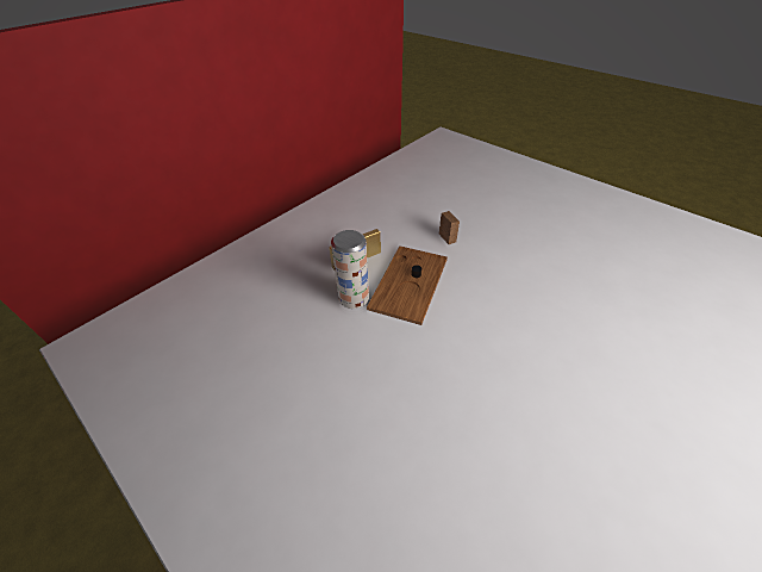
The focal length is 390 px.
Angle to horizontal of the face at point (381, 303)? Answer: Around 1°.
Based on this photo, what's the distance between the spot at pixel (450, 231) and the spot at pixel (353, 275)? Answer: Around 25.1 centimeters.
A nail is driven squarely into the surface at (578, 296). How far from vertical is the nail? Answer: Around 0°.
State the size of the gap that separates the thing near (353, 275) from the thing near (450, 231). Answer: Around 20.5 centimeters.
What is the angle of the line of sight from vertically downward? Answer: Around 44°.
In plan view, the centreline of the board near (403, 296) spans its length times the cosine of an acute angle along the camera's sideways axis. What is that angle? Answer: Around 69°.
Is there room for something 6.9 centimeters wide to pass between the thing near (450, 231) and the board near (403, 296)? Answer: No.
